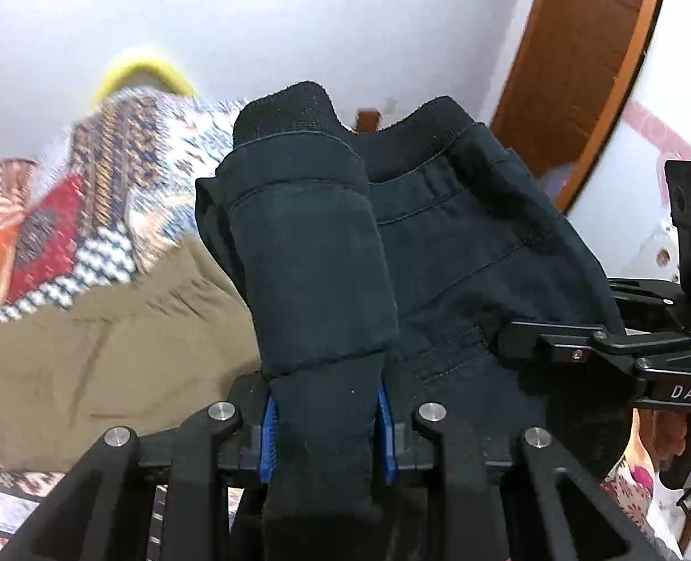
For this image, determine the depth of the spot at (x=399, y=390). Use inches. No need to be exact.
4 inches

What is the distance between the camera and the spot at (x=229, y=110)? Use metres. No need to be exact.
0.60 metres

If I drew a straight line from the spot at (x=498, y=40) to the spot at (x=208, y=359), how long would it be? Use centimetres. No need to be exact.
232 centimetres

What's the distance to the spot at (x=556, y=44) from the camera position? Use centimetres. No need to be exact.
139 centimetres

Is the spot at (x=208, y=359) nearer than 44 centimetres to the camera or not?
yes

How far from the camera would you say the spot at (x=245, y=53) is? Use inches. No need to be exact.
45 inches

